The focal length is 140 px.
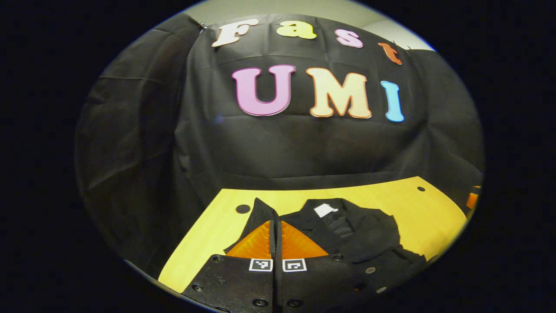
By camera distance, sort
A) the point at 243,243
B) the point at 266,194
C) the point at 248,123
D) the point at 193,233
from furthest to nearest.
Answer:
the point at 248,123, the point at 266,194, the point at 193,233, the point at 243,243

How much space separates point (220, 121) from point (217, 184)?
0.43 m

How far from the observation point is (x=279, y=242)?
0.09m

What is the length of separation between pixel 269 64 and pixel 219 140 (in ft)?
1.68

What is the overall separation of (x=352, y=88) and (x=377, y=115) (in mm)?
205

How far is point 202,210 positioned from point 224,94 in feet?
2.61

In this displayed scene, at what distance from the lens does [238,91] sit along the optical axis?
0.58 metres

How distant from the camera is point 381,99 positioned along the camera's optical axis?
0.51 m

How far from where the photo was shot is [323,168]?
2.227 feet

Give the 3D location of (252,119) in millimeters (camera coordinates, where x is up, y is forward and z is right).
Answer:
(206, 615, -121)

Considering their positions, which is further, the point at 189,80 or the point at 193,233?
the point at 189,80

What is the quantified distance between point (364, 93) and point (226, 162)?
84.4 cm

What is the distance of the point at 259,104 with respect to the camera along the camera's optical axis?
1.945ft

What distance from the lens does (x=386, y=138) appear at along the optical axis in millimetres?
571

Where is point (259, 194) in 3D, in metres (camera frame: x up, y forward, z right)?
(-0.154, 0.500, -0.068)

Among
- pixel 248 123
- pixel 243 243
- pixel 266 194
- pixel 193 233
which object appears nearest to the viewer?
pixel 243 243

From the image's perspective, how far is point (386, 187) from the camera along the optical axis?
437mm

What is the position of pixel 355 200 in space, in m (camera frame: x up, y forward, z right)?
(-0.168, 0.408, 0.272)

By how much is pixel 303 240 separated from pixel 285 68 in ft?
2.32

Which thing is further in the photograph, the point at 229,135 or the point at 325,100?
the point at 229,135

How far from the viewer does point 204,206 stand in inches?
29.73

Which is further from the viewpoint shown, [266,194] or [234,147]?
[234,147]

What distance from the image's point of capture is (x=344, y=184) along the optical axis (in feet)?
2.31
